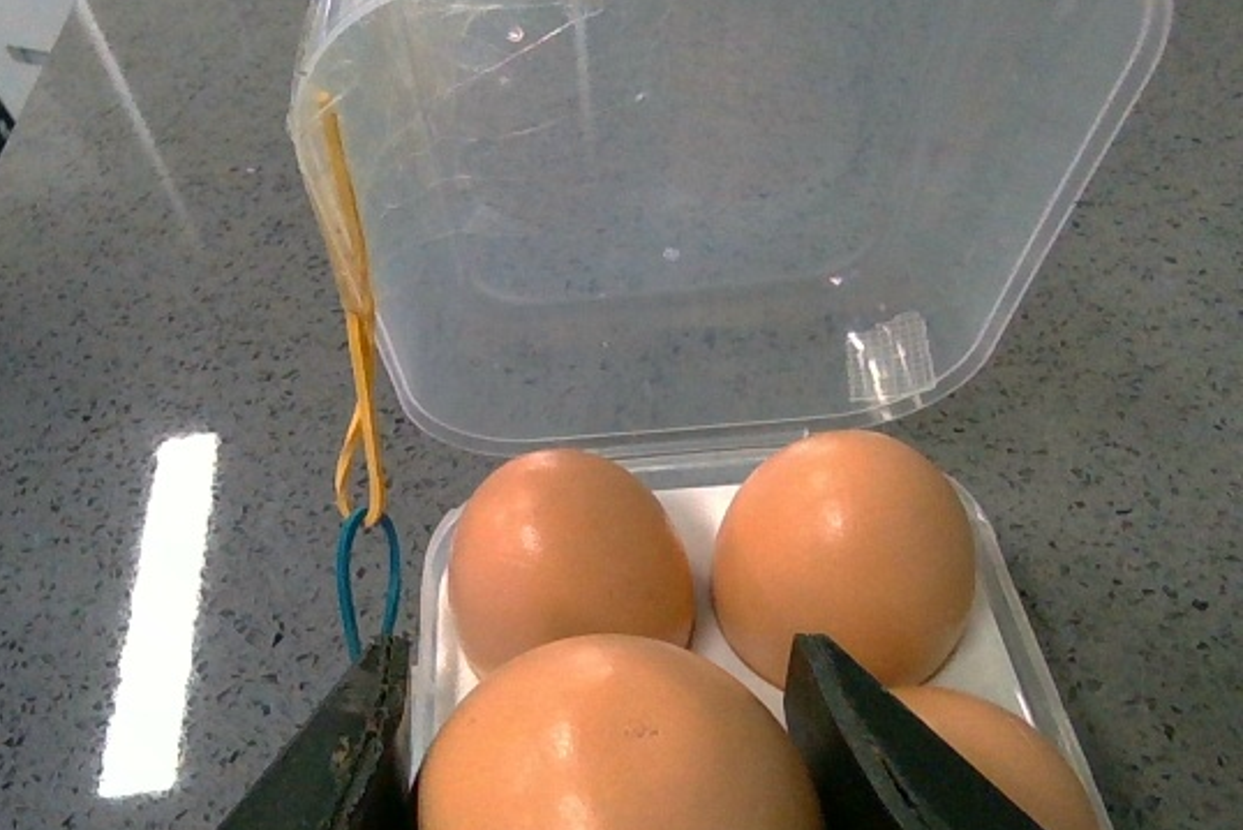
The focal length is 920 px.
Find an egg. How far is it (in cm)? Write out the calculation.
Location: (844, 542)
Endpoints: (715, 558), (973, 558)
Size in pixels = 973 - 715 = 258 px
Physical size ~ 3.9 cm
Distance = focal length * physical size / size in pixels = 920 * 3.9 / 258 = 13.9 cm
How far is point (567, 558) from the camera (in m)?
0.138
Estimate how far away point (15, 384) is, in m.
0.274
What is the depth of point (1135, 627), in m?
0.180
